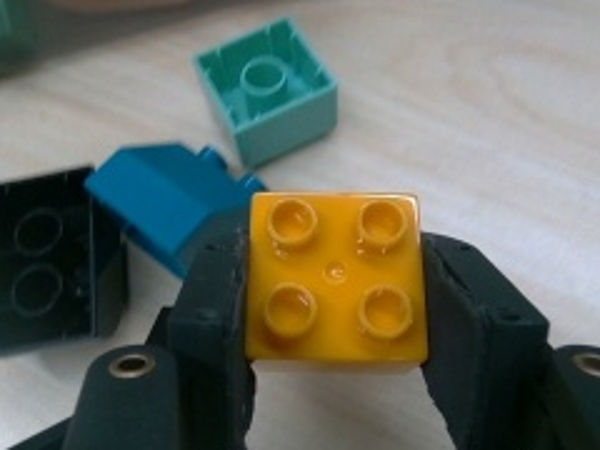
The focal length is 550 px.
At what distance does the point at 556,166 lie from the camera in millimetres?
161

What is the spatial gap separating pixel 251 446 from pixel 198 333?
7.3 cm

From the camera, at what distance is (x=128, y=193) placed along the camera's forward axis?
0.424 ft

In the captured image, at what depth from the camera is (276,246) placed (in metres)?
0.096

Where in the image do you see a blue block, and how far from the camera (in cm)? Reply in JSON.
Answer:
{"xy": [168, 201], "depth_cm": 12.8}

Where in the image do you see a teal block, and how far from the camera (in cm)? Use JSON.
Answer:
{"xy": [271, 88], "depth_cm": 16.3}

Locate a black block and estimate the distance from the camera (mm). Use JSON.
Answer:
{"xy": [43, 268], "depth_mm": 133}

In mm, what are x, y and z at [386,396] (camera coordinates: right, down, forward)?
(21, 43, 135)

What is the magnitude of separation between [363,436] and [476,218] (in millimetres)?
68

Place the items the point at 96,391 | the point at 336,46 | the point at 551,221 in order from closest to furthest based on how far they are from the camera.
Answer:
1. the point at 96,391
2. the point at 551,221
3. the point at 336,46

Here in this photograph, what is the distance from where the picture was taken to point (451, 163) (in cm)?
16.4

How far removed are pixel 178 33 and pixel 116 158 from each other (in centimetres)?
8.2

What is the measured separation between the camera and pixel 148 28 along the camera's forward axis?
0.192 m

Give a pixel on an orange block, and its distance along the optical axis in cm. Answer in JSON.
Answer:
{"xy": [333, 281], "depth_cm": 9.5}

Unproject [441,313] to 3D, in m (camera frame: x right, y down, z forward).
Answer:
(0.022, 0.014, 0.085)

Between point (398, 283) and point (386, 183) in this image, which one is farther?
point (386, 183)

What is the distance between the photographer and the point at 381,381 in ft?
0.447

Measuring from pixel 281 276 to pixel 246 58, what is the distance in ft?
0.301

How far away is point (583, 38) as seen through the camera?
0.182 m

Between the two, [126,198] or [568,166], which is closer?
[126,198]

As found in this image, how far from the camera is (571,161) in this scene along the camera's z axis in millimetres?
161
